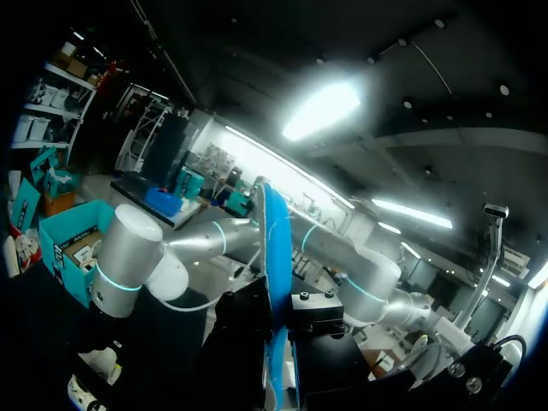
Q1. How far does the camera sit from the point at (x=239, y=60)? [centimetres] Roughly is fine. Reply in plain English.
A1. Relative to the camera, the point at (x=239, y=60) sits at a depth of 260 centimetres.

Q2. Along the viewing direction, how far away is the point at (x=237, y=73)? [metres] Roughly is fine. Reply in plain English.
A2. In camera coordinates, the point at (x=237, y=73) has a depth of 3.10 metres.

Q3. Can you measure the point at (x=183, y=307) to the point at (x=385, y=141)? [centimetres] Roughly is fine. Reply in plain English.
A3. A string stretched from the point at (x=183, y=307) to the point at (x=385, y=141) would measure 307 centimetres.

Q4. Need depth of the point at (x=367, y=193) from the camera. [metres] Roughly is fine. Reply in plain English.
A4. The distance from the camera to the point at (x=367, y=193) is 5.38 metres.

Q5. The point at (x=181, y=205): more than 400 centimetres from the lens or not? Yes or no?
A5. no

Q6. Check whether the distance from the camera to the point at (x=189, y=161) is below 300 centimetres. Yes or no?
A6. yes

